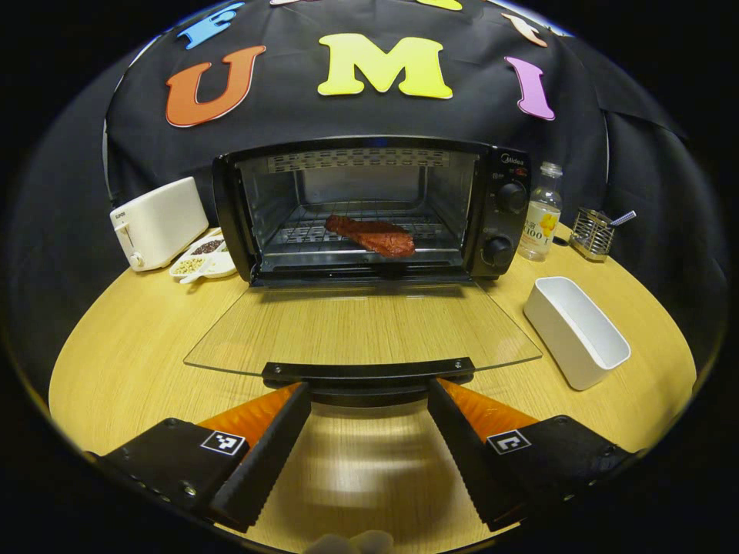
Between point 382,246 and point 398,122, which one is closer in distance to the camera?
point 382,246

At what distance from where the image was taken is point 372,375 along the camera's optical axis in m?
0.140

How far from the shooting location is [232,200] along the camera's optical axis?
222mm

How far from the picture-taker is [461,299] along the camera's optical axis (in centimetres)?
27.2

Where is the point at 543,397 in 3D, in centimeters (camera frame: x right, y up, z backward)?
(15.3, -12.0, -15.1)

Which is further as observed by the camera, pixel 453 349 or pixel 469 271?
pixel 469 271

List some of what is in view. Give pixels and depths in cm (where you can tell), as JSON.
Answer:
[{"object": "black electric oven", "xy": [371, 208], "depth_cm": 43.9}, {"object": "wooden counter", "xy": [136, 354]}, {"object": "wire mesh holder", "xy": [592, 233]}, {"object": "white toaster", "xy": [158, 222]}, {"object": "white rectangular dish", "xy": [576, 331]}, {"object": "clear bottle", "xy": [541, 213]}]

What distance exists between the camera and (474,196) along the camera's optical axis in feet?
0.722

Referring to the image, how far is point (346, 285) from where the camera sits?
0.284 metres

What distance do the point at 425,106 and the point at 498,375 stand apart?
63.4 cm

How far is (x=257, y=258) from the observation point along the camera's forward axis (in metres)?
0.274

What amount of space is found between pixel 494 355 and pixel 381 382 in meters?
0.126

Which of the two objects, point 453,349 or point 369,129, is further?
point 369,129

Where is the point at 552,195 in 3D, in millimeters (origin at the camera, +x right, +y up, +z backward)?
(279, 143, -280)

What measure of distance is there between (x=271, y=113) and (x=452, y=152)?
49.6cm

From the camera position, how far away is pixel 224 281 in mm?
317

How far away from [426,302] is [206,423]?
0.807 ft

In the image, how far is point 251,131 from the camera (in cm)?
44.3
